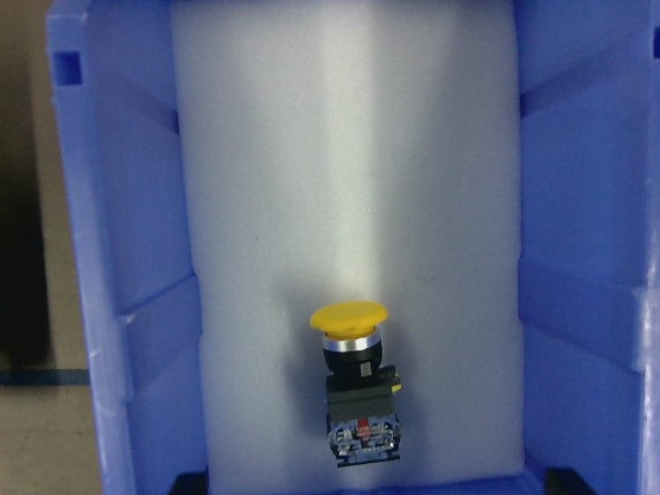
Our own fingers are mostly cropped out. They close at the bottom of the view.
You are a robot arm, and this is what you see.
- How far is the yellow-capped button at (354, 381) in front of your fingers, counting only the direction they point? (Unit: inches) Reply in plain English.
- Estimated 4.3 inches.
